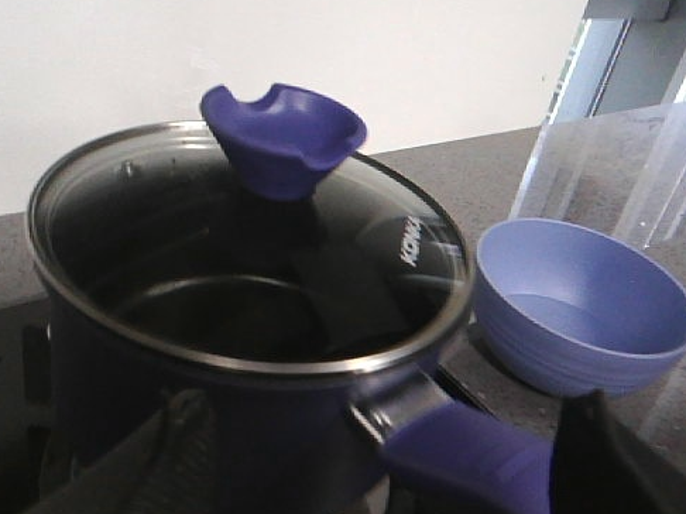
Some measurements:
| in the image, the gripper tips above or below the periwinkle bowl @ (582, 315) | below |
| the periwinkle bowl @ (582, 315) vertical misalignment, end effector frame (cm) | down 15.7 |
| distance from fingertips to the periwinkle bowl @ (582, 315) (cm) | 42.3 |
